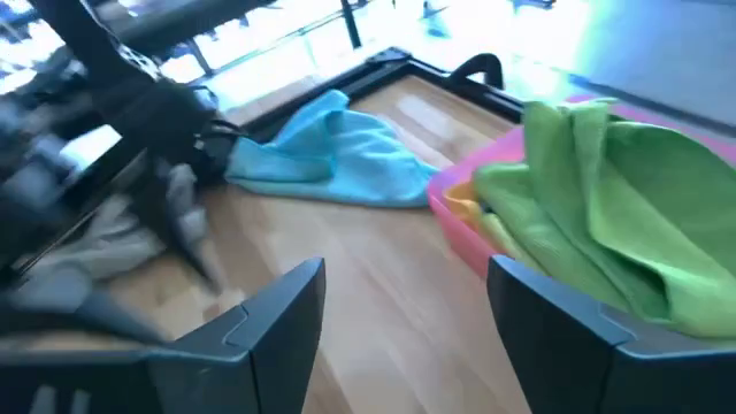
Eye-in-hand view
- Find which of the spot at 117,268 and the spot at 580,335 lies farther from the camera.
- The spot at 117,268.
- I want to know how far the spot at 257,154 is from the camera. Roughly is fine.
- 493 mm.
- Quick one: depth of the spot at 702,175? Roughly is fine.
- 231 mm.
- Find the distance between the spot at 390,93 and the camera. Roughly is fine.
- 585 mm.
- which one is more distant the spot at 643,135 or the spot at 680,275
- The spot at 643,135.
